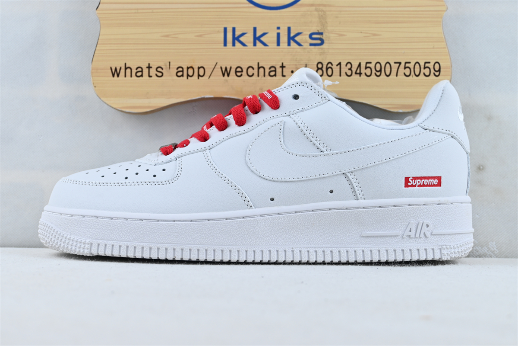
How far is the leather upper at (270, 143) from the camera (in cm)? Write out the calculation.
Edge pixels: (63, 177), (470, 151)
Actual size ~ 28.1 cm
Size in the image = sqrt((470 - 63)**2 + (177 - 151)**2) = 408 px
Focal length ~ 750 px
Distance = focal length * actual size / size in the image = 750 * 28.1 / 408 = 51.7 cm
